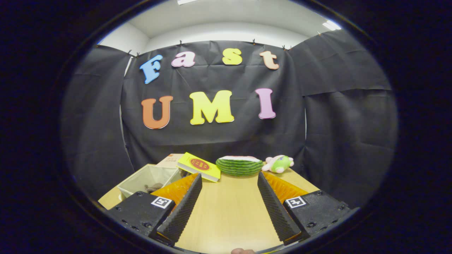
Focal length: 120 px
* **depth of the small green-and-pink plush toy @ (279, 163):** 0.633 m.
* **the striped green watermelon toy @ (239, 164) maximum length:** 0.287 m.
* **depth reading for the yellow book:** 0.645 m.
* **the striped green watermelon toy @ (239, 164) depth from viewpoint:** 0.647 m.
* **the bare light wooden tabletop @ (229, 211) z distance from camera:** 0.368 m.
